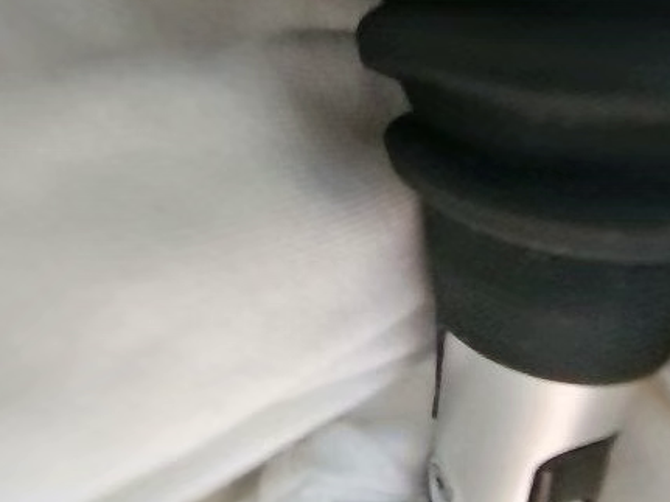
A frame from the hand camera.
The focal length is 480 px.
* **the spot at (84, 404) depth value:** 7 cm
* **the spot at (470, 104) depth value:** 6 cm
* **the spot at (599, 488) depth value:** 9 cm
* **the spot at (499, 308) depth value:** 7 cm
* **the spot at (541, 350) depth value:** 7 cm
* **the spot at (659, 434) depth value:** 9 cm
* **depth of the spot at (535, 403):** 7 cm
